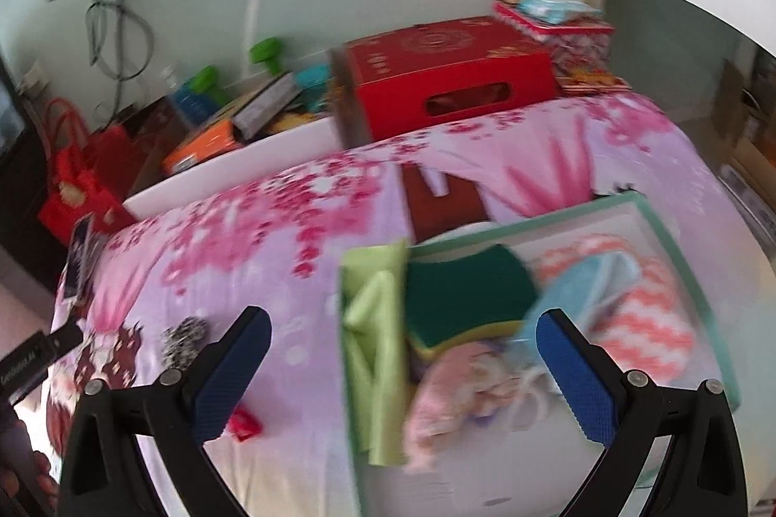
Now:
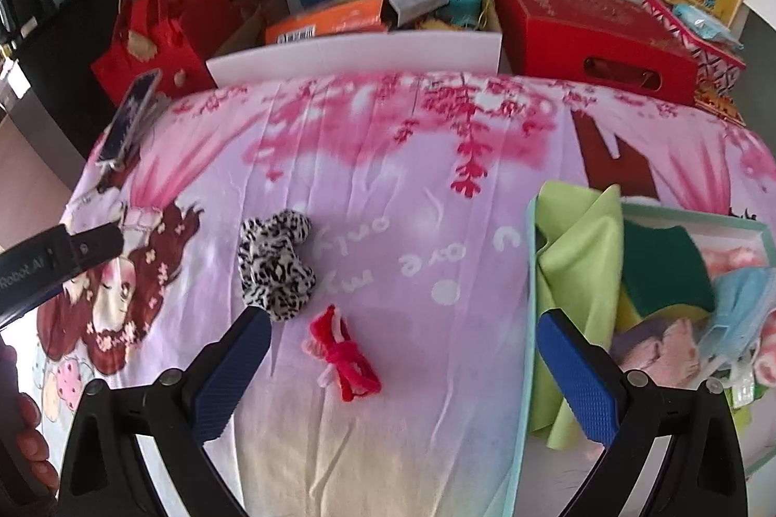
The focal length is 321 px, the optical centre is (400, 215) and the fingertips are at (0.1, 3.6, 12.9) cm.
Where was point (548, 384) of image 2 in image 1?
[364, 416]
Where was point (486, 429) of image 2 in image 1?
[341, 454]
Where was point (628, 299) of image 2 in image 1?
[416, 337]
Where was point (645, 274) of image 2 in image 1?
[437, 308]
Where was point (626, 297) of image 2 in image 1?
[415, 335]
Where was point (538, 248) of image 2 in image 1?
[343, 309]
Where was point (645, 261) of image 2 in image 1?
[440, 295]
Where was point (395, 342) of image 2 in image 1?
[265, 397]
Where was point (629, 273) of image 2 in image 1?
[411, 314]
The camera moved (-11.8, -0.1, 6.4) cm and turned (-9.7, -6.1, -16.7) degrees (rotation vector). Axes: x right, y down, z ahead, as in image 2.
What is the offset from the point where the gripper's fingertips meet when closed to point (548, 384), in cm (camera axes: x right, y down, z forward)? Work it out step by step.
Match in image 1: (364, 416)
Lens distortion: too large to triangulate
Estimated depth ~ 14.8 cm
Right of the camera ~ 8.3 cm
Down from the camera ~ 9.5 cm
Offset = (right, down, depth) - fingertips = (8.3, 9.5, 14.8) - (0.1, 3.6, 12.9) = (8.2, 5.9, 1.9) cm
Between the fingers? no
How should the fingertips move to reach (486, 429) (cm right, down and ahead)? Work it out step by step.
Match in image 1: (341, 454)
Lens distortion: too large to triangulate
Estimated depth ~ 15.6 cm
Right of the camera ~ 5.1 cm
Down from the camera ~ 12.9 cm
Offset = (right, down, depth) - fingertips = (5.1, 12.9, 15.6) - (0.1, 3.6, 12.9) = (5.0, 9.3, 2.7) cm
Between the fingers? no
